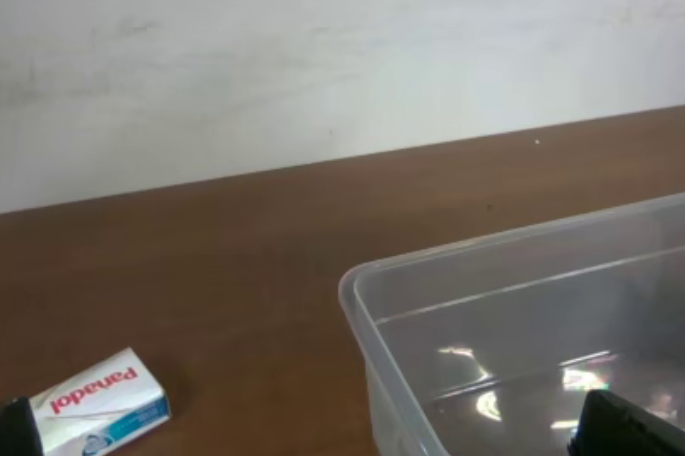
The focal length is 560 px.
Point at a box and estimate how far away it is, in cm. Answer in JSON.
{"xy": [108, 405], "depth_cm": 29.9}
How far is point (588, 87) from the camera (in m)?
0.659
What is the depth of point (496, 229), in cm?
47.3
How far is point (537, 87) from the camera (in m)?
0.645
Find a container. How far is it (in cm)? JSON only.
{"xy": [518, 318], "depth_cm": 30.1}
